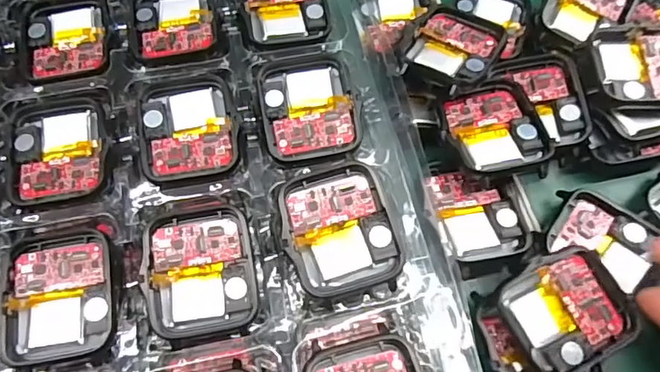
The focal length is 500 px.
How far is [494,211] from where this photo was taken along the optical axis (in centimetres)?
20.5

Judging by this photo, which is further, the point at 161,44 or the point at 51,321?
the point at 161,44

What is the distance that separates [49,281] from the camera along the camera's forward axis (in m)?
0.17

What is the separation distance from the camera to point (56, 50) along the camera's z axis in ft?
0.67

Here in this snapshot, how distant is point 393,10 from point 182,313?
6.83 inches

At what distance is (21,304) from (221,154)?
8.5 cm

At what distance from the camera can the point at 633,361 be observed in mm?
216

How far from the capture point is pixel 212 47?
207 mm

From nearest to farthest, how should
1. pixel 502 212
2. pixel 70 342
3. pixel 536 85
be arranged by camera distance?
pixel 70 342 → pixel 502 212 → pixel 536 85

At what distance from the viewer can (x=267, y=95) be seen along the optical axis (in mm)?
195

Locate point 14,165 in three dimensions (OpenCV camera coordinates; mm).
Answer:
(-119, -8, 180)

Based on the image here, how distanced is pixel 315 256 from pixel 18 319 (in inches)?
4.00

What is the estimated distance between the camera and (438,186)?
0.20 meters

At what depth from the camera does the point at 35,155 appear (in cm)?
18.4

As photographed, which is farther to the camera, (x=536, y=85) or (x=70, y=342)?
(x=536, y=85)

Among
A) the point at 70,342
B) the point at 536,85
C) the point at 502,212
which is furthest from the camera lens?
the point at 536,85

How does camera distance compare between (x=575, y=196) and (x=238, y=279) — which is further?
(x=575, y=196)

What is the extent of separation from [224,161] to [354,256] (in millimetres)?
61

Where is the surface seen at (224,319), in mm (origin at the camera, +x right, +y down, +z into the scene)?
(-36, 45, 170)

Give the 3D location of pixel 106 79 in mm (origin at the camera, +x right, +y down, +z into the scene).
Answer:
(-91, -43, 195)

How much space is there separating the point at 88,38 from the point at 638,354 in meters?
0.26

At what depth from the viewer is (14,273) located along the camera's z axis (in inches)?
6.46
